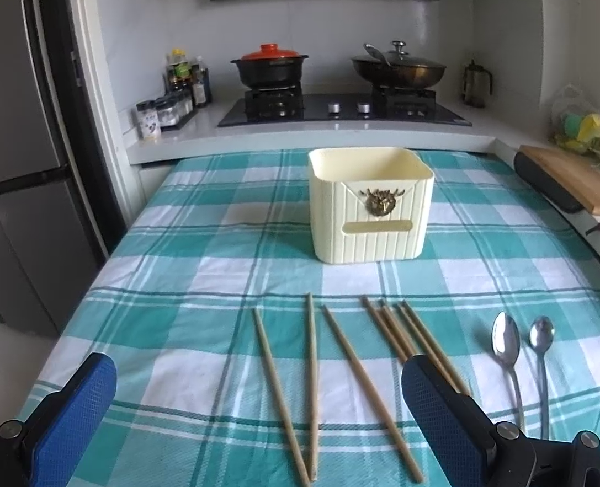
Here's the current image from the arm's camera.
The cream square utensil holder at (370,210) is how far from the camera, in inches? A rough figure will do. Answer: 17 in.
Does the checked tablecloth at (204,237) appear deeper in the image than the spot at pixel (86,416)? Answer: Yep.
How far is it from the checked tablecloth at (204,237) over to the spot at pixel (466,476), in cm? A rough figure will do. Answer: 52 cm.
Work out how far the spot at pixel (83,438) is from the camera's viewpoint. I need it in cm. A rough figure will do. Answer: 7 cm.
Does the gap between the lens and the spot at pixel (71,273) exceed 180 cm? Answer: Nope.
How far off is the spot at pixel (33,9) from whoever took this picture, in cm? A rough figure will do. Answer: 51 cm.
